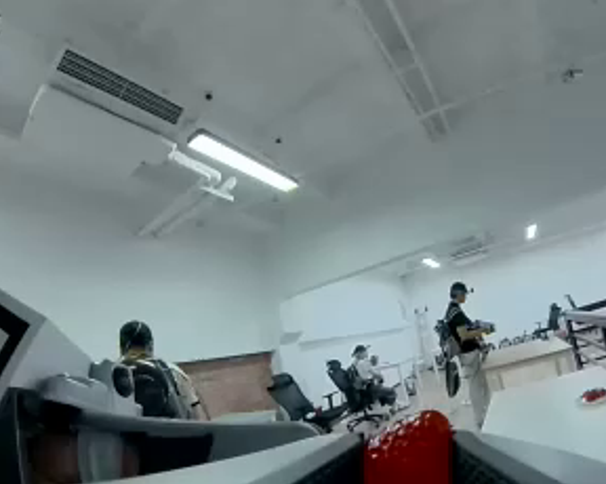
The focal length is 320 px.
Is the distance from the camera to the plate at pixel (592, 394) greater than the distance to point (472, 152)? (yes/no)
No.
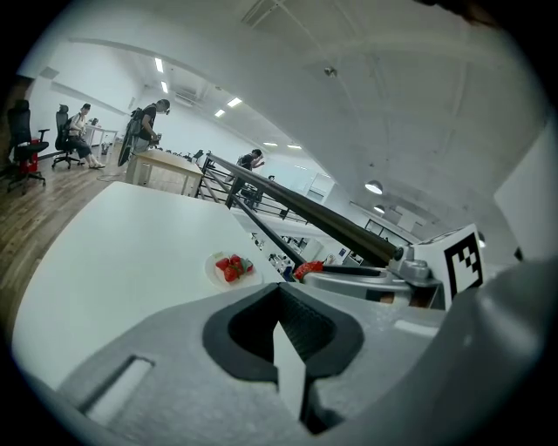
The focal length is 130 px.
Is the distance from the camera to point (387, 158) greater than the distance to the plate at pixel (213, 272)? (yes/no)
Yes.
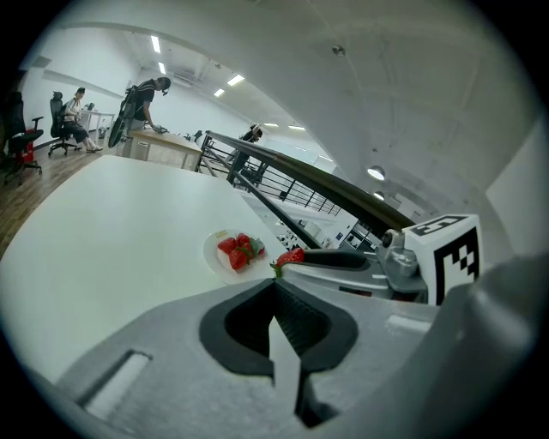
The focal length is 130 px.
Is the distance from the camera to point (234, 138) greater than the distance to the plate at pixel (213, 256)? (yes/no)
Yes.
